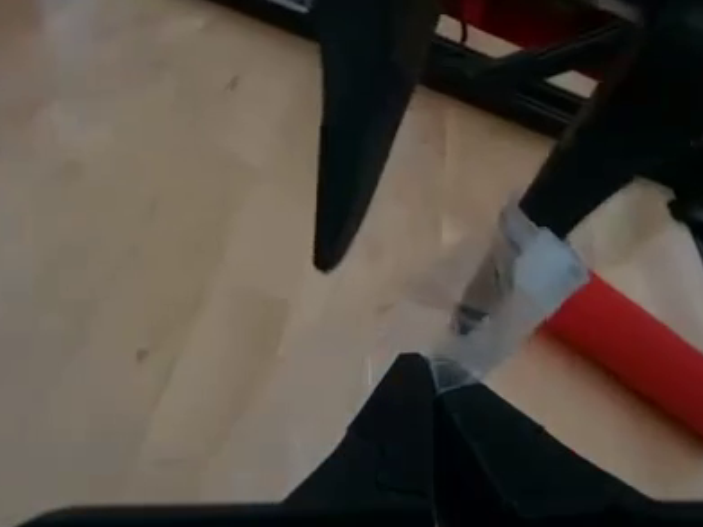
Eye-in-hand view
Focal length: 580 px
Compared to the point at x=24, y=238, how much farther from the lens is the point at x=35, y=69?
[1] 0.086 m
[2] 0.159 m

1

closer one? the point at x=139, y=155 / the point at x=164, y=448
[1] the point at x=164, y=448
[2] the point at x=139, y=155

1

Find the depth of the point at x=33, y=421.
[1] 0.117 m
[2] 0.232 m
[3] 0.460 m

2

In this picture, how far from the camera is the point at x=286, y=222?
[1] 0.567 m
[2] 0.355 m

2

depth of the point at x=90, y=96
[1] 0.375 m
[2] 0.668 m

1

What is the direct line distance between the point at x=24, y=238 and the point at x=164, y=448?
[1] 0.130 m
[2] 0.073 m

1

